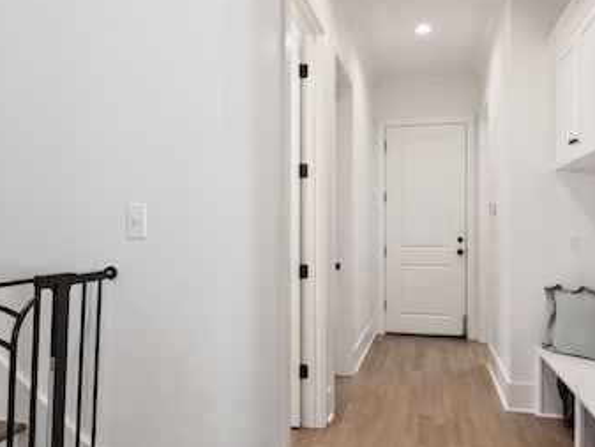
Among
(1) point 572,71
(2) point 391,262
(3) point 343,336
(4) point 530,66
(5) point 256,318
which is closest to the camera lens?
(5) point 256,318

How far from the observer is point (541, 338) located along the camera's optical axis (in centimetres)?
340

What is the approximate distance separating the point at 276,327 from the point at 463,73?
14.7 ft

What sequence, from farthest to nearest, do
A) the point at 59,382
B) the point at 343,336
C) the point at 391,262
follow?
the point at 391,262 > the point at 343,336 > the point at 59,382

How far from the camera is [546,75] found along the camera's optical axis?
3399mm

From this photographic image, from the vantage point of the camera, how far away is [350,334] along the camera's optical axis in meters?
4.25

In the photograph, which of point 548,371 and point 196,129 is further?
point 548,371

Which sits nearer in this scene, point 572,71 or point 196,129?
point 196,129

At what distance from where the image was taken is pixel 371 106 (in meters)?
5.60

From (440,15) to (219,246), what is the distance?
11.6ft

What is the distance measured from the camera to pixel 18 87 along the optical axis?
1.76m

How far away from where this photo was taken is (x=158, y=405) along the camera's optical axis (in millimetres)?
1602

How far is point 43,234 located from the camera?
1.72 meters

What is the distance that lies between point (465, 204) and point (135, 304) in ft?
15.2

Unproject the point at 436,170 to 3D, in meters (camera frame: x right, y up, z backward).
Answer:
(1.54, 0.58, -5.68)

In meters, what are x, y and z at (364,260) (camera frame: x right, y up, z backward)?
(0.64, -0.35, -4.91)

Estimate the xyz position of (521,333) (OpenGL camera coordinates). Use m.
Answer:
(1.50, -0.73, -3.44)

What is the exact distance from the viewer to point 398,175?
578 cm

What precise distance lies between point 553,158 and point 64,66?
2932mm

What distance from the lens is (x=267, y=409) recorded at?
2.02 metres

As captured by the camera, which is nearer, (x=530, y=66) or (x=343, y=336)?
(x=530, y=66)

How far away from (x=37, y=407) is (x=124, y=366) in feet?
1.15

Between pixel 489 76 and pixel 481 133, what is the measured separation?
0.93 metres
